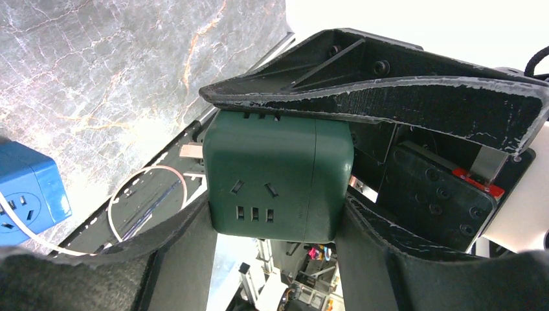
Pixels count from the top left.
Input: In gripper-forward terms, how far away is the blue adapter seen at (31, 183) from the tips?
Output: about 3.7cm
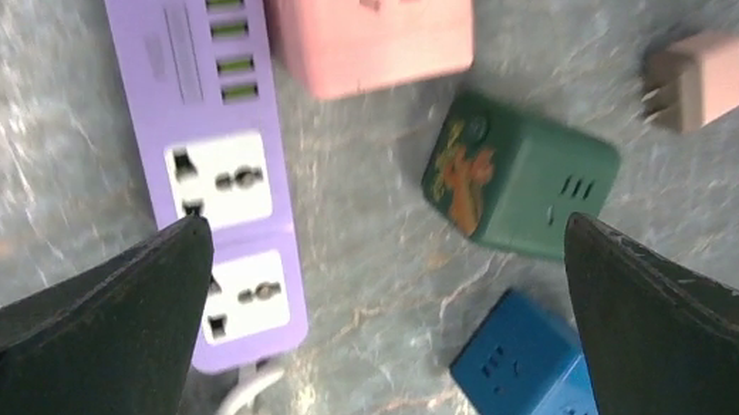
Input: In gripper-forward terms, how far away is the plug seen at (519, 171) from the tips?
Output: about 6.5cm
